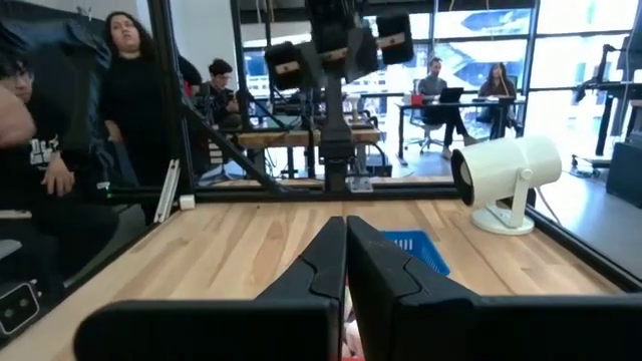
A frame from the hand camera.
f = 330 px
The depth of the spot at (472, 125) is 11.8ft.
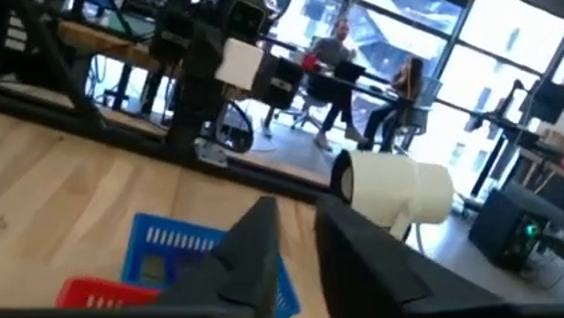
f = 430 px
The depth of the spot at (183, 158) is 2.4ft.
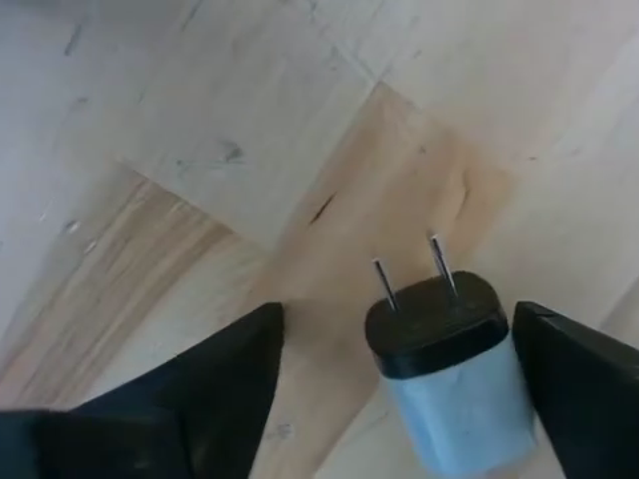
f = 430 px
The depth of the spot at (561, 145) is 0.3ft.
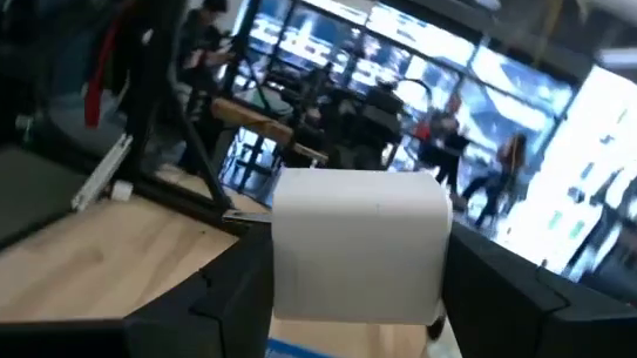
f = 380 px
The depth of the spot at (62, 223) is 1.9ft.
